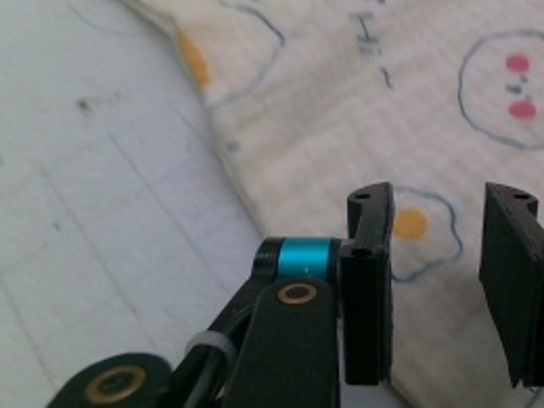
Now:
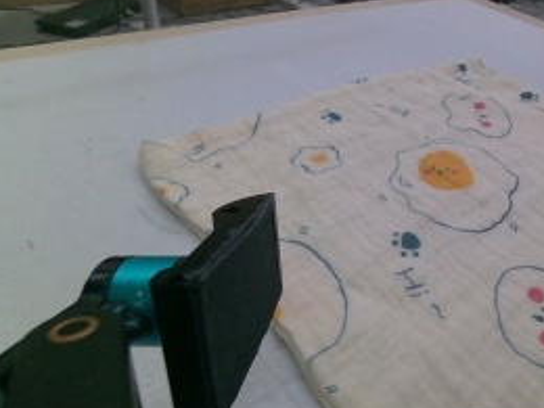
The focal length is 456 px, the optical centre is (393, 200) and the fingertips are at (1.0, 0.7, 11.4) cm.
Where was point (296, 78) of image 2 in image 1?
out of view
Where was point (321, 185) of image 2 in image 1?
out of view
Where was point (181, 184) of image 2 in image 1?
out of view
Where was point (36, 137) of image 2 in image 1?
out of view
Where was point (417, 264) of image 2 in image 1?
[379, 13]
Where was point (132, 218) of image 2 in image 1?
[63, 20]
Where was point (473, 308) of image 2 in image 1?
[431, 79]
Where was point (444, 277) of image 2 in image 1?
[406, 41]
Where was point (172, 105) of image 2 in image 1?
out of view
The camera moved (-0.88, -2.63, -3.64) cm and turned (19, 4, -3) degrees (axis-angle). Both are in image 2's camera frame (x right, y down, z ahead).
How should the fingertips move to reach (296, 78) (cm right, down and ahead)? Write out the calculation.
Same point in image 1: out of view, so can't triangulate
Depth ~ 34.3 cm
Right of the camera ~ -7.4 cm
Down from the camera ~ -9.3 cm
From the fingertips = (right, down, depth) - fingertips = (-7.4, -9.3, 34.3) - (1.0, 0.7, 11.4) = (-8.4, -10.0, 22.9) cm
Would the fingertips close on that exact spot? no
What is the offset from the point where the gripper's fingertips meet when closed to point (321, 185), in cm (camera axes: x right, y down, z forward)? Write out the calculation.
Same point in image 1: out of view, so can't triangulate
Depth ~ 24.5 cm
Right of the camera = (x - centre x) * depth / focal length = (321 - 393) * 24.5 / 456 = -3.9 cm
Down from the camera = (y - centre y) * depth / focal length = (185 - 200) * 24.5 / 456 = -0.8 cm
From the fingertips = (right, down, depth) - fingertips = (-3.9, -0.8, 24.5) - (1.0, 0.7, 11.4) = (-4.9, -1.5, 13.1) cm
Would the fingertips close on that exact spot? no
